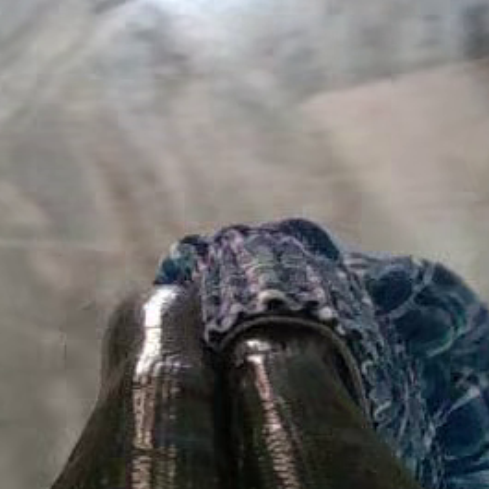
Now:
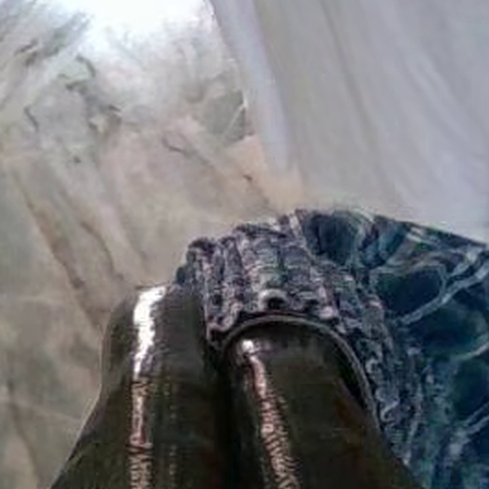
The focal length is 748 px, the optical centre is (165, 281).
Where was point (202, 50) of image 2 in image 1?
[278, 3]
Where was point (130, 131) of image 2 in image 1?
[198, 83]
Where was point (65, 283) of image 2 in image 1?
[123, 232]
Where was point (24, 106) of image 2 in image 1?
[92, 53]
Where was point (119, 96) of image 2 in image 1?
[188, 47]
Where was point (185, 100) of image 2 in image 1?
[258, 53]
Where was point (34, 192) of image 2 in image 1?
[97, 140]
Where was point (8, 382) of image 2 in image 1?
[61, 326]
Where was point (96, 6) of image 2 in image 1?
out of view
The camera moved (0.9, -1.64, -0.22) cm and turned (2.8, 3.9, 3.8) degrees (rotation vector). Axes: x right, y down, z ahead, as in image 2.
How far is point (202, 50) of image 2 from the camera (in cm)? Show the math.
Match in image 1: (278, 3)
Lens distortion: small
With the camera's turn undone = (278, 3) rotated by (-2.8, -3.9, -3.8) degrees = (208, 41)
Shift in y = 41 − 50 = -9 px, too small to triangulate
Depth ≈ 120.1 cm
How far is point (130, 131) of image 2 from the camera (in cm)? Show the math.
Match in image 1: (198, 83)
Lens distortion: small
With the camera's turn undone = (198, 83) rotated by (-2.8, -3.9, -3.8) degrees = (135, 122)
Shift in y = 122 − 131 = -9 px, too small to triangulate
Depth ≈ 121.1 cm
